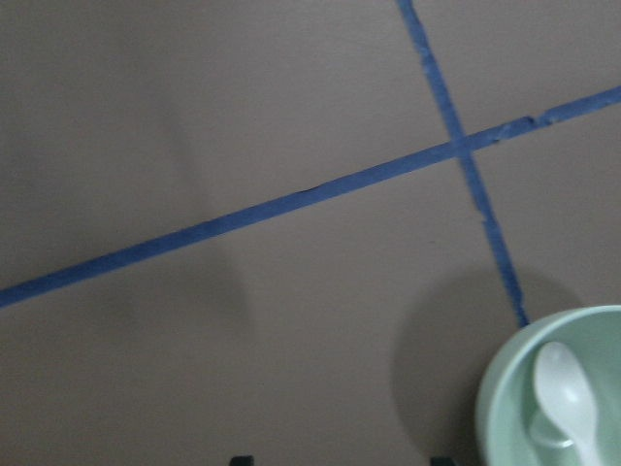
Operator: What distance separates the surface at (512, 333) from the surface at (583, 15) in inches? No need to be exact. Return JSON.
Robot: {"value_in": 8}
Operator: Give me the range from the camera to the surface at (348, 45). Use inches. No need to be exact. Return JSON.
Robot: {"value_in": 11}
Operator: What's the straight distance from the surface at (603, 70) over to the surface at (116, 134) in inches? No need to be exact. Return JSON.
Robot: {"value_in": 12}
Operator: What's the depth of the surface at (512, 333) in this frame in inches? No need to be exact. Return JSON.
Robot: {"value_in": 11}
